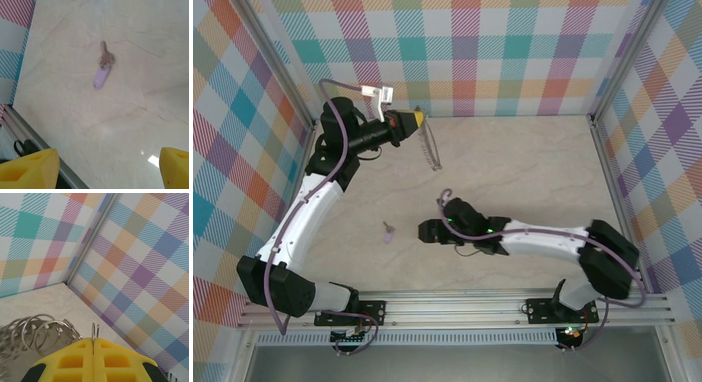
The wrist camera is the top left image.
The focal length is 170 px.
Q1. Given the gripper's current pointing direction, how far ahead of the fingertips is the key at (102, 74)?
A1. Around 0.181m to go.

